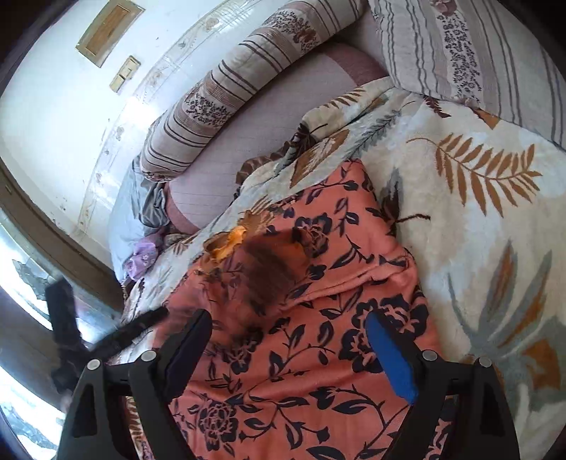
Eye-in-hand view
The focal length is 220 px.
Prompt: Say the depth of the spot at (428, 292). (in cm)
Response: about 14.4 centimeters

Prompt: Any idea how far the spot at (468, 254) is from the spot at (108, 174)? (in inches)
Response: about 49.0 inches

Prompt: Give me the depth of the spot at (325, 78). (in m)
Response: about 0.380 meters

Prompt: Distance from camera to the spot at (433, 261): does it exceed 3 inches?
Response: yep

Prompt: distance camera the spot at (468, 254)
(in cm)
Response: about 12.7 centimeters

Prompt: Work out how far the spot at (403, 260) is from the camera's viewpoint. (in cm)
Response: about 17.0 centimeters

